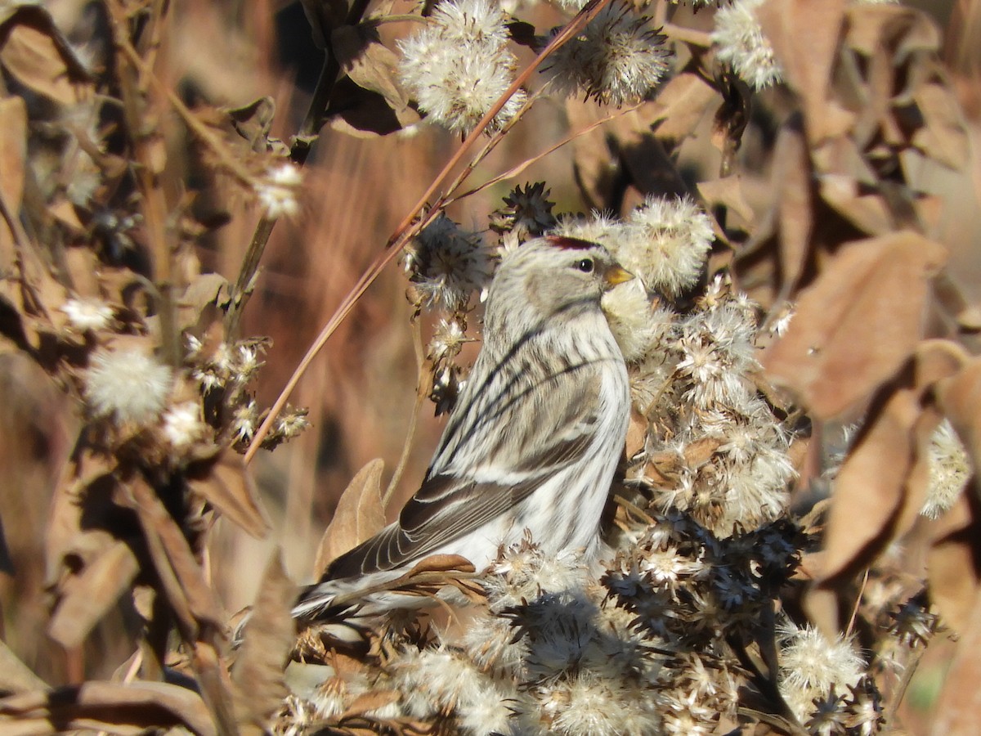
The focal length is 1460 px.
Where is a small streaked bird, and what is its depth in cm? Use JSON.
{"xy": [514, 431], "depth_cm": 31.8}
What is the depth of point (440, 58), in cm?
22.9
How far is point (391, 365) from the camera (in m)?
0.43
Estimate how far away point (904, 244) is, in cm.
15.5
